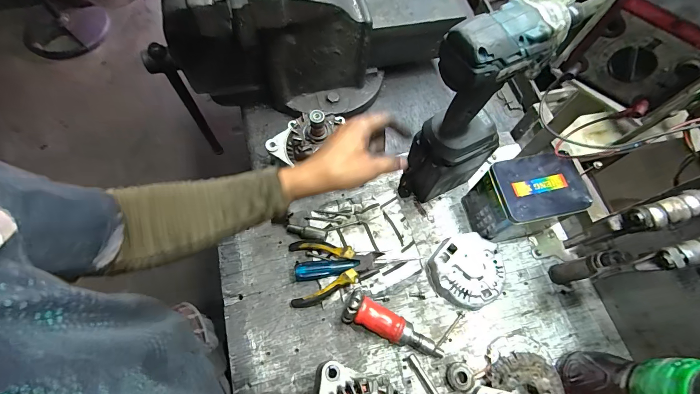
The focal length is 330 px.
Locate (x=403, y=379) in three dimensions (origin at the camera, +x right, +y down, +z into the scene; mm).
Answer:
(78, 263, 474)

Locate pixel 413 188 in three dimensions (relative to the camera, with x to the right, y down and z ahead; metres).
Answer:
(0.112, -0.016, 0.581)

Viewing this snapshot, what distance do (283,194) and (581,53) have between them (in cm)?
37.0

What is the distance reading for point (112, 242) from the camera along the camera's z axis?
0.317 m

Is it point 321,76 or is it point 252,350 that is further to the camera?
point 321,76

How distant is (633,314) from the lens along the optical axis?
0.478 meters

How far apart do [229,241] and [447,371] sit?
0.389 metres

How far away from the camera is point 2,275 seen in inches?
7.97

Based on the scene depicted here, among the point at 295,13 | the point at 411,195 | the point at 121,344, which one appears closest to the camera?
the point at 121,344

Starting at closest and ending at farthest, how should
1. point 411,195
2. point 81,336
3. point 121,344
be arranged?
point 81,336, point 121,344, point 411,195

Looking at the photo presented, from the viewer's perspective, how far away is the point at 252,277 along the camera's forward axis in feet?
1.719

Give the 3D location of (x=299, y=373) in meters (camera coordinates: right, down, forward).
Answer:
(-0.072, 0.253, 0.472)

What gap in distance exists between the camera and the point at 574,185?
1.557 feet

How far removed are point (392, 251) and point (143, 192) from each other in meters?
0.359

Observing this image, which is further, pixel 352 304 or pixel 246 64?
pixel 246 64

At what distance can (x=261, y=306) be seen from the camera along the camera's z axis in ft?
1.662

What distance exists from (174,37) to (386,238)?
455mm

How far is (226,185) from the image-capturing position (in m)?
0.381

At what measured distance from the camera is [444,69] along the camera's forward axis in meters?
0.327

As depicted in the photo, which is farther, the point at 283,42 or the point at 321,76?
the point at 321,76

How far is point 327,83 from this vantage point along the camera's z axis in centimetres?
63.8

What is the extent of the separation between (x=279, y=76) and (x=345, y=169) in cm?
29.5

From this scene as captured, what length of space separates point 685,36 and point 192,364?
0.595m
